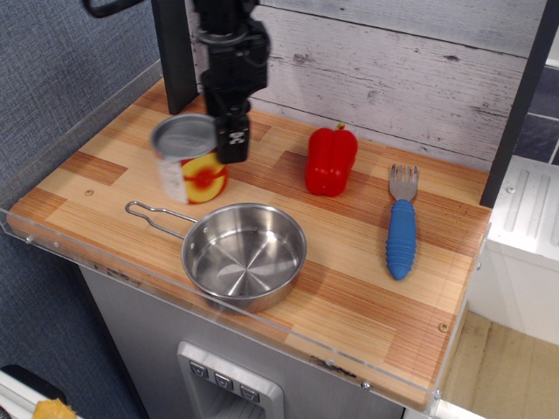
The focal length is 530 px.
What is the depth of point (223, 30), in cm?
40.4
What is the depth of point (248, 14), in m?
0.404
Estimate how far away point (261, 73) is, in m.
0.436
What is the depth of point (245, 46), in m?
0.416
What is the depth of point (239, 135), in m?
0.428
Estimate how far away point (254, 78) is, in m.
0.437
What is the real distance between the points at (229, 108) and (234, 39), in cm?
5.2
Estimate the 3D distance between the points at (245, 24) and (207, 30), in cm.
3.5
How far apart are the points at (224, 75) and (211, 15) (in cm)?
4.9
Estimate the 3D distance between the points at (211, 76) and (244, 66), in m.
0.029
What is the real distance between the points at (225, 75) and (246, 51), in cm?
2.6
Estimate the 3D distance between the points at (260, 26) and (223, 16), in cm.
3.8
